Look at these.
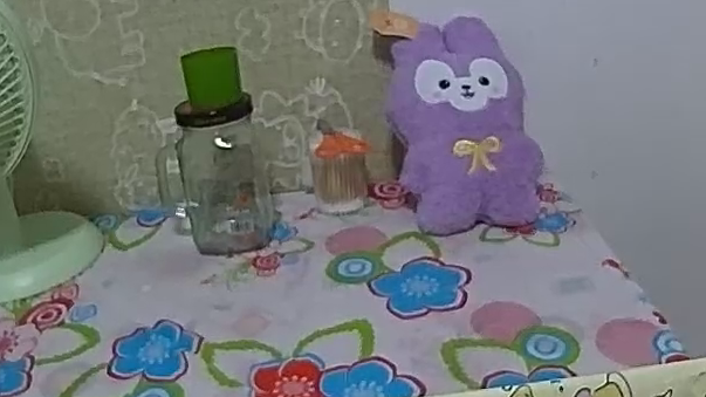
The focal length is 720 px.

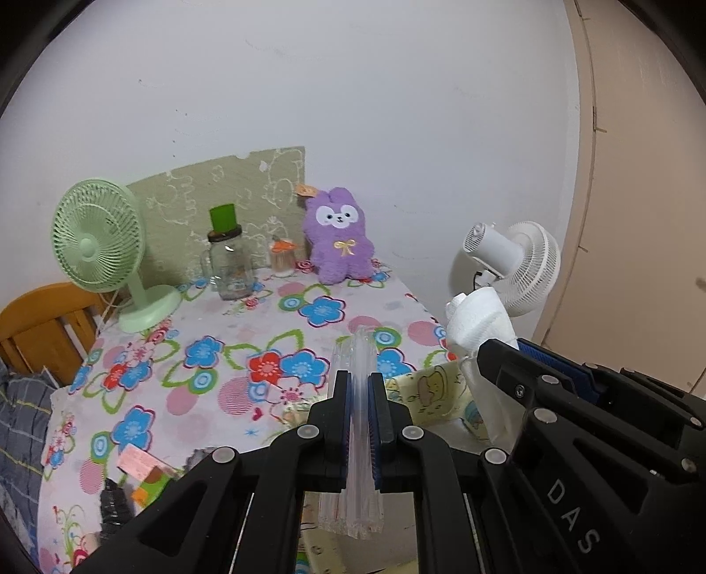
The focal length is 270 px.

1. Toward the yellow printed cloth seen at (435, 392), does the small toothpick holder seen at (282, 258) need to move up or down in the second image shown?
Down
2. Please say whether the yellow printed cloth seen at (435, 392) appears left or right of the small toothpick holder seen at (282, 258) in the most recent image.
Right
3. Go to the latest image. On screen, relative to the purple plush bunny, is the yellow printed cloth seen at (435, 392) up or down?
Down
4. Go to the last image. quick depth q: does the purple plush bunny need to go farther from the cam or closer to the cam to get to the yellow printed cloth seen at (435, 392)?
Closer
